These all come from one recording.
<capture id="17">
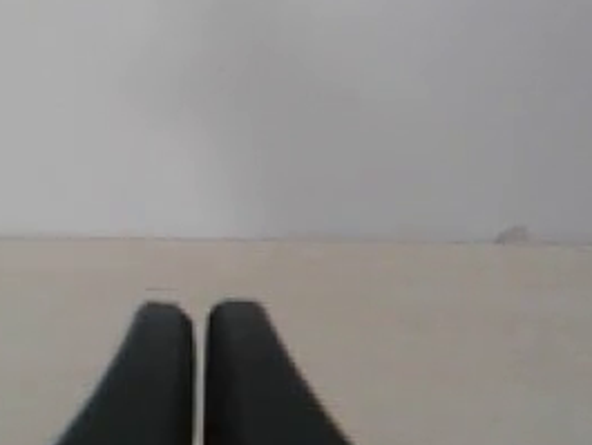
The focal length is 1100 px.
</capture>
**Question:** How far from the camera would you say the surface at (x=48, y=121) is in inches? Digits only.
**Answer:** 32.2

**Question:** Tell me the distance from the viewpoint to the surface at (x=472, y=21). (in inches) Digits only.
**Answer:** 25.5

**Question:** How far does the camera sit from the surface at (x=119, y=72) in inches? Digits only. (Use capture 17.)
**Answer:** 30.3

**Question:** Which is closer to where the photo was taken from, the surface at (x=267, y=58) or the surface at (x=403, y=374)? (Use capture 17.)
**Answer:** surface at (x=403, y=374)

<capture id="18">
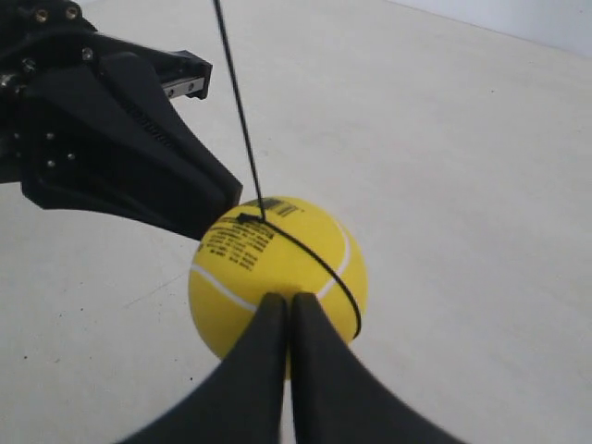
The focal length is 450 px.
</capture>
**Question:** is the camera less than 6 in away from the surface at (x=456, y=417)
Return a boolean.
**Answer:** False

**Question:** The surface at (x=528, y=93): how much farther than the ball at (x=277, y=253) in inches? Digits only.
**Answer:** 13.8

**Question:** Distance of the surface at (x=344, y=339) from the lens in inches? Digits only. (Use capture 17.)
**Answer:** 25.3

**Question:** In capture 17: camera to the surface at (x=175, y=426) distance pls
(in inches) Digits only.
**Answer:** 3.6

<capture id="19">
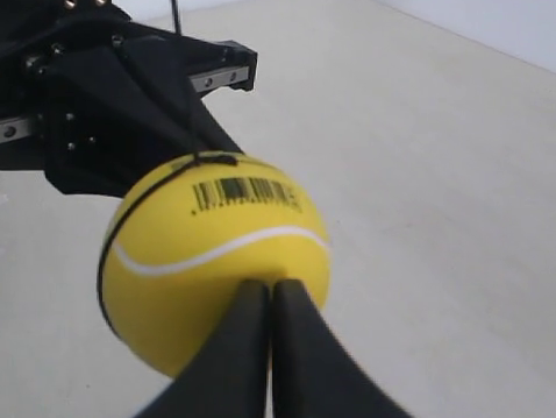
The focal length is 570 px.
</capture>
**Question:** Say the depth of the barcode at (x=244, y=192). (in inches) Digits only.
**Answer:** 4.8

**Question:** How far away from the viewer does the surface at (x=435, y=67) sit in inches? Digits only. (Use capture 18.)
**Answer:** 21.0

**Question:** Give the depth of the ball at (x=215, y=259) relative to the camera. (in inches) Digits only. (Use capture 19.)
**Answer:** 4.4

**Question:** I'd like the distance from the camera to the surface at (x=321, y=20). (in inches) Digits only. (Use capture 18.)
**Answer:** 26.7

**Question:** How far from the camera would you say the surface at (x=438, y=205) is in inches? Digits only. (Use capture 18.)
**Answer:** 13.9

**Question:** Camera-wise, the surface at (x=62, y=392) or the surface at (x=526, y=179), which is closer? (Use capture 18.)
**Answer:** surface at (x=62, y=392)

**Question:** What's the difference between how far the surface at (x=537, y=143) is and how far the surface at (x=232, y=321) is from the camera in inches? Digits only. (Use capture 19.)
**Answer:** 17.1

